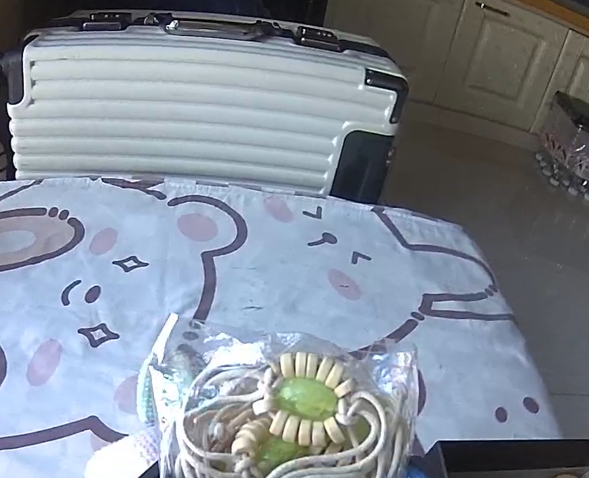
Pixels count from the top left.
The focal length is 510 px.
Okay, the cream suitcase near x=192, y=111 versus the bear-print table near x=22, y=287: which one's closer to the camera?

bear-print table

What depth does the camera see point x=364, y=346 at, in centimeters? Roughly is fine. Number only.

45

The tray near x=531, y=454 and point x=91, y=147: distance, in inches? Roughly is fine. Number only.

22

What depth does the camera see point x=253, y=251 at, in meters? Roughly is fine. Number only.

0.54

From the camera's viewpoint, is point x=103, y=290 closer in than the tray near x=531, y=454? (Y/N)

N.

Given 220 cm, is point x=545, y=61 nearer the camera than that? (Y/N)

Y.

